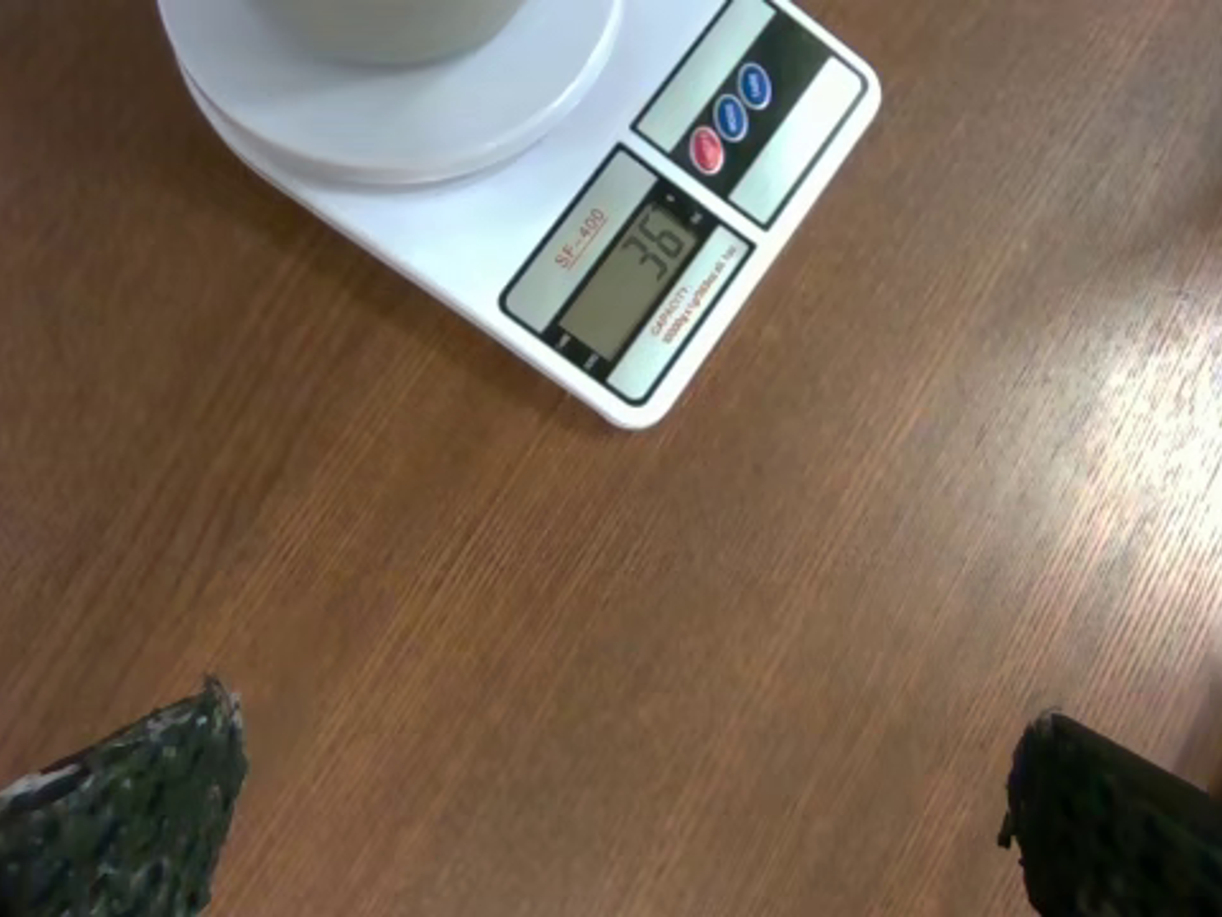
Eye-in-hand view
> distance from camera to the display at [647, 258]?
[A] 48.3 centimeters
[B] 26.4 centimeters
[B]
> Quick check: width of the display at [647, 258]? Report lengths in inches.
0.8 inches
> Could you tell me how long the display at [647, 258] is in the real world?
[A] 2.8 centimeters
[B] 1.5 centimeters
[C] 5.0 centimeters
[C]
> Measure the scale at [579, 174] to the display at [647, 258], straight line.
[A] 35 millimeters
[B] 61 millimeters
[A]
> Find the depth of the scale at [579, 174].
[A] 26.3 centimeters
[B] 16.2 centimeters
[A]
